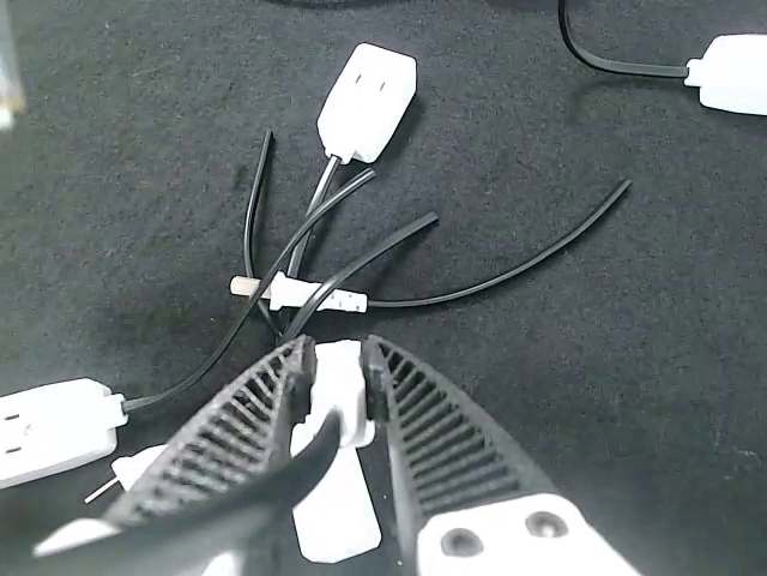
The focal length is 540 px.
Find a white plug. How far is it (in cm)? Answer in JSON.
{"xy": [372, 95], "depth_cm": 23.8}
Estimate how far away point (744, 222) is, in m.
0.226
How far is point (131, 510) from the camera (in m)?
0.081
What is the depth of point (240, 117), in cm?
26.5
